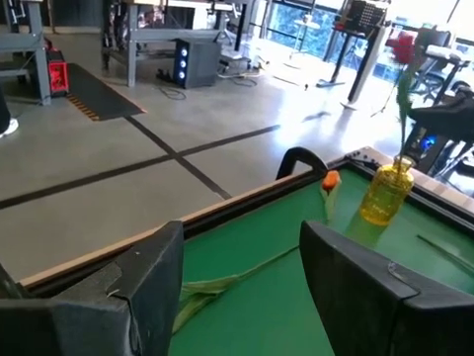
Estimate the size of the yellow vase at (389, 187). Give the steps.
Real size ≈ 13.0 cm
Endpoints: (372, 223), (404, 158)
Size in pixels = √((404 - 372)² + (223 - 158)²) = 72 px
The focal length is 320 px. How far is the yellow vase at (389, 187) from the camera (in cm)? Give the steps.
Distance from the camera = focal length × real size / size in pixels = 320 × 13.0 / 72 = 57.8 cm
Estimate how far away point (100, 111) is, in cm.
278.0
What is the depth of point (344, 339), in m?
0.078
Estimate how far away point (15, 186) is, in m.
1.819
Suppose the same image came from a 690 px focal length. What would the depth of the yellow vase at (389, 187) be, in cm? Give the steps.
Distance from the camera = focal length × real size / size in pixels = 690 × 13.0 / 72 = 124.6 cm
